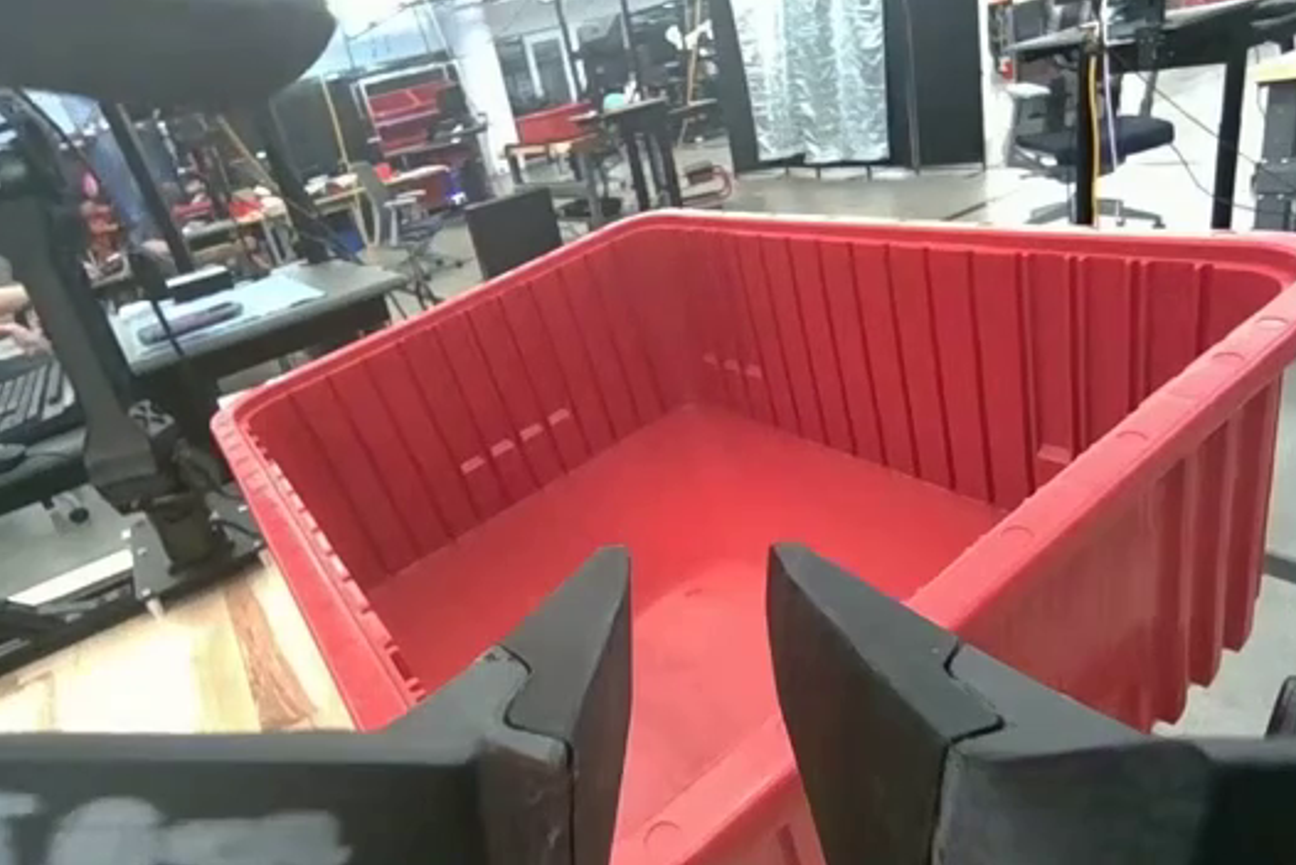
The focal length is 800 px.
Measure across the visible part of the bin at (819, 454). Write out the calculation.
Real size ≈ 49.2 cm
Edge pixels: (263, 528), (1263, 563)
Apparent size = √((1263 − 263)² + (563 − 528)²) = 1001 px
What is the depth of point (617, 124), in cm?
519.6
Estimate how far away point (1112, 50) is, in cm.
252.9
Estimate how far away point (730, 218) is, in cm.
68.4
